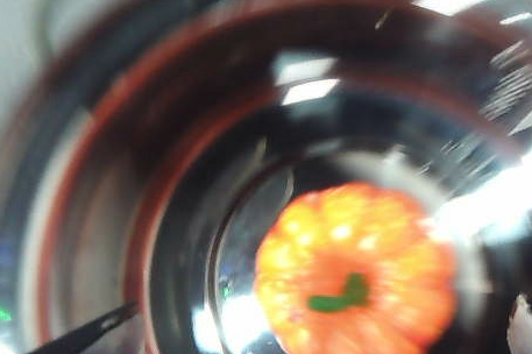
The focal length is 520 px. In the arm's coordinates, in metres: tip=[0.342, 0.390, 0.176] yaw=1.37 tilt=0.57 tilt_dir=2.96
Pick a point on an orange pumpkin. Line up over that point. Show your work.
Orange pumpkin: pixel (354, 282)
Going straight down, the gripper lands at: (327, 317)
Gap right in the image ≈ 0.010 m
Gap up in the image ≈ 0.013 m
Image right, in the arm's axes = (cos(yaw), sin(yaw)) = (cos(1.37), sin(1.37)) = (0.199, 0.980)
Image up, in the arm's axes = (-sin(yaw), cos(yaw)) = (-0.980, 0.199)
Move = gap right * image right + gap up * image up = 0.010 * (0.199, 0.980) + 0.013 * (-0.980, 0.199) = (-0.011, 0.012) m
Target = tip + move = (0.342, 0.390) + (-0.011, 0.012) = (0.331, 0.402) m
Distance to move = sqrt((-0.011)^2 + 0.012^2) = 0.016 m
Already lined up (within 0.02 m)? 0.016 < 0.02, so yes
